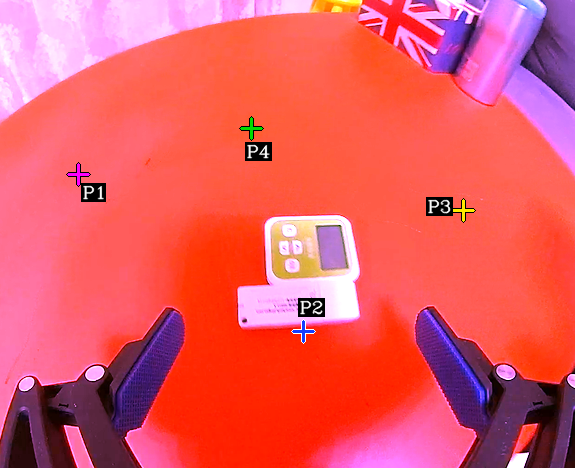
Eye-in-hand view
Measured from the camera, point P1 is 17.3cm away.
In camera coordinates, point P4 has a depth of 19.9cm.
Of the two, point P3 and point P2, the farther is point P3.
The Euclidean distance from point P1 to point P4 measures 14.1cm.
